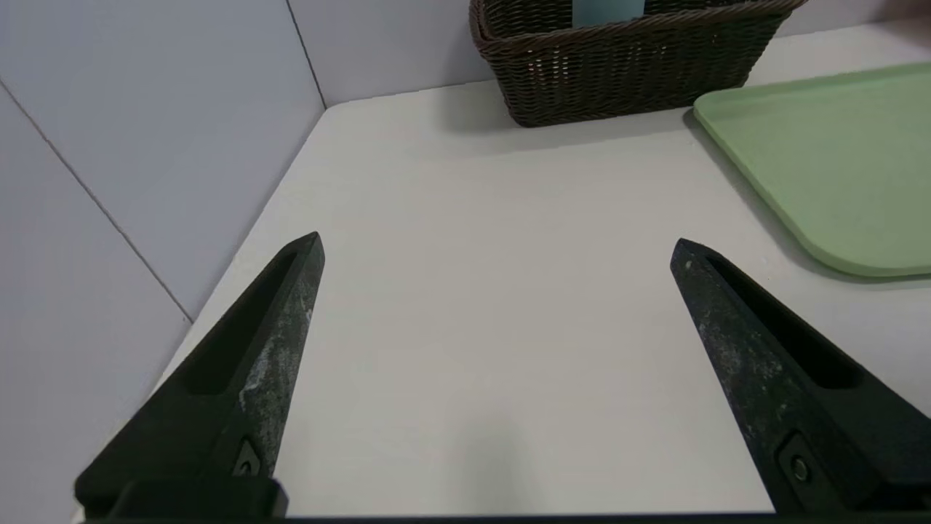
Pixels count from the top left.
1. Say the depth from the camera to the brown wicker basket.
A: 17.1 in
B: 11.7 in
A: 17.1 in
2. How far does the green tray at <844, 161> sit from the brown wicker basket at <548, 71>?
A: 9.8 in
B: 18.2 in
A: 9.8 in
